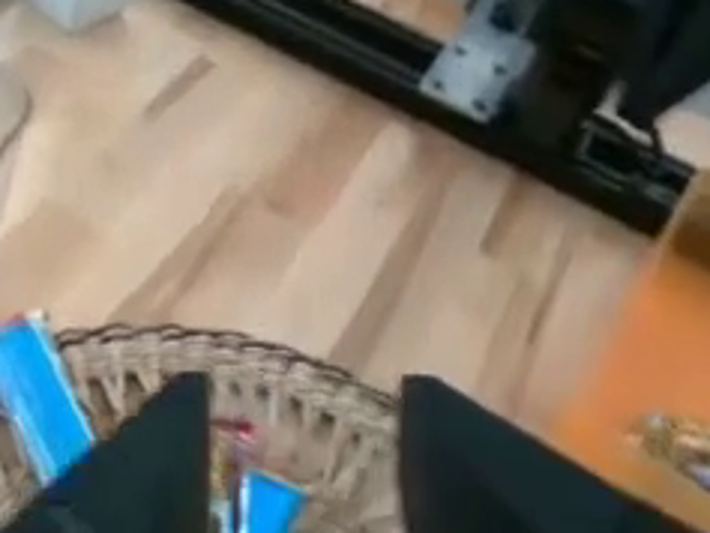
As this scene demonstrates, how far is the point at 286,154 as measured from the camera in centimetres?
59.9

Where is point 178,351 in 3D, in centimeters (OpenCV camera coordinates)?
(-8.7, 4.1, 46.7)

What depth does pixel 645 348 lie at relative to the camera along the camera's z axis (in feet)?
1.912

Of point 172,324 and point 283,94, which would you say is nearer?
point 172,324

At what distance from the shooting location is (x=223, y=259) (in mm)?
523

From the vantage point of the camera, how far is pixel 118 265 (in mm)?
497

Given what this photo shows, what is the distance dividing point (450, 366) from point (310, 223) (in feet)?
0.382

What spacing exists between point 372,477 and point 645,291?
242mm

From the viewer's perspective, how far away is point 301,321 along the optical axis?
20.13 inches

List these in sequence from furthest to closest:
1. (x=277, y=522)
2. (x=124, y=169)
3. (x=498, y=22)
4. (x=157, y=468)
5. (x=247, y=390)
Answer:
(x=498, y=22), (x=124, y=169), (x=247, y=390), (x=277, y=522), (x=157, y=468)

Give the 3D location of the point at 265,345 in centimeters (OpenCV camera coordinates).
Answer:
(-4.6, 4.0, 48.8)

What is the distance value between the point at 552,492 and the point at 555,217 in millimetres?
576

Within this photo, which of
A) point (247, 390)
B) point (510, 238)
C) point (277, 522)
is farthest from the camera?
point (510, 238)

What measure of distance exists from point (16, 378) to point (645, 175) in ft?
1.459

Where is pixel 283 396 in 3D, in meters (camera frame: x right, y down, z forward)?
(-0.036, 0.063, 0.471)

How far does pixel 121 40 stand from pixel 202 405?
22.44 inches

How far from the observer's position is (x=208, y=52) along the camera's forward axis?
2.120ft

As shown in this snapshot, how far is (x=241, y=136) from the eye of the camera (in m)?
0.599

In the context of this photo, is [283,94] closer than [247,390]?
No

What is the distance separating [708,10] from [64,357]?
0.300 m

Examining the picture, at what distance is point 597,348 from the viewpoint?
571mm

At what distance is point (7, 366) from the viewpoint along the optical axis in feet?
1.338
